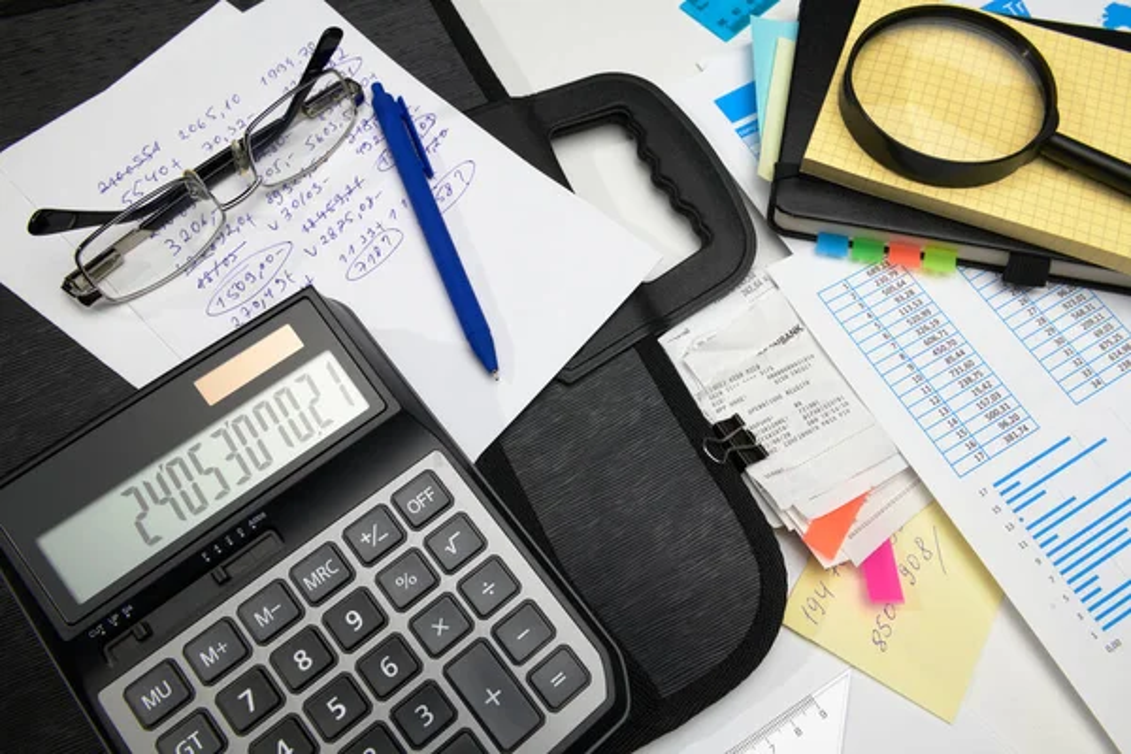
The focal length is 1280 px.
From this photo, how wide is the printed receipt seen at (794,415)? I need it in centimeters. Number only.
5.3
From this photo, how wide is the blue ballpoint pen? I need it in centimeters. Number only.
0.9
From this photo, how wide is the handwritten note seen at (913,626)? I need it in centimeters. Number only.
7.1
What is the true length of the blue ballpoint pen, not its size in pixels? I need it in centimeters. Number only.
13.4
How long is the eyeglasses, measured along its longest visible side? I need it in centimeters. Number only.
15.2
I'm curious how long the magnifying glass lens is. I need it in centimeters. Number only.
8.4
